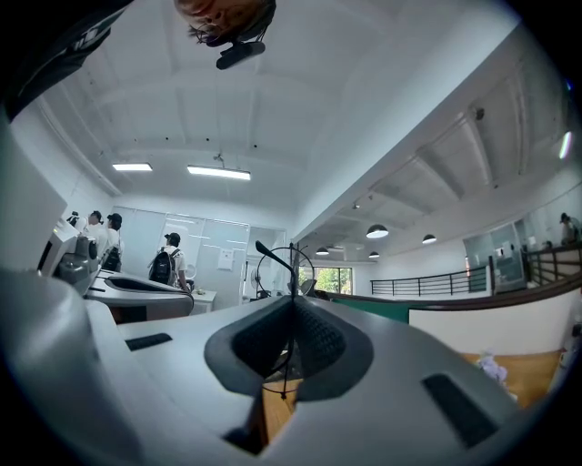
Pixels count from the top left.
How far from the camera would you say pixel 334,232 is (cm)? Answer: Roughly 616.5 centimetres.
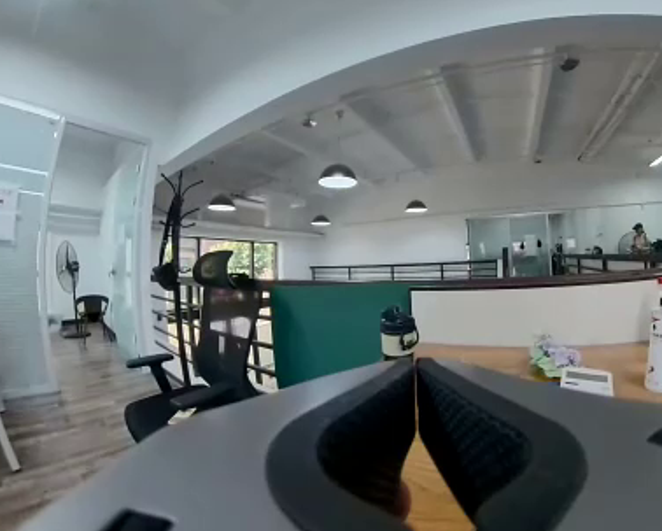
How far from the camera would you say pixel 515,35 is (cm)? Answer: Roughly 73.5 centimetres.
